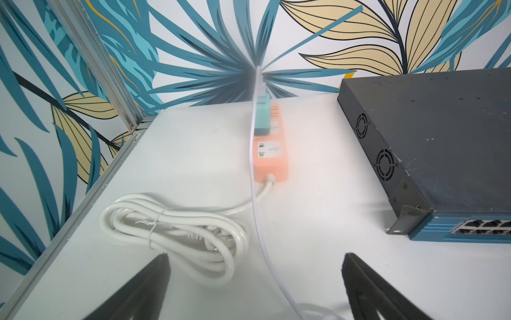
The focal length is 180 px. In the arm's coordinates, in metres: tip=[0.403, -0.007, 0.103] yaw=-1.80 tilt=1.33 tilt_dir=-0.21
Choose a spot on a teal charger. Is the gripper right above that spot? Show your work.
Teal charger: pixel (262, 118)
Spot straight below the gripper: (261, 306)
Gap right in the image ≈ 0.008 m
Gap up in the image ≈ 0.184 m
Image right, in the arm's axes = (cos(yaw), sin(yaw)) = (cos(-1.80), sin(-1.80)) = (-0.227, -0.974)
Image up, in the arm's axes = (-sin(yaw), cos(yaw)) = (0.974, -0.227)
Move = gap right × image right + gap up × image up = 0.008 × (-0.227, -0.974) + 0.184 × (0.974, -0.227) = (0.177, -0.050) m
New position = tip + move = (0.403, -0.007) + (0.177, -0.050) = (0.580, -0.057) m
Distance to move = √(0.177² + (-0.050)²) = 0.184 m
Lined up (within 0.02 m)? 0.184 ≥ 0.02, so no
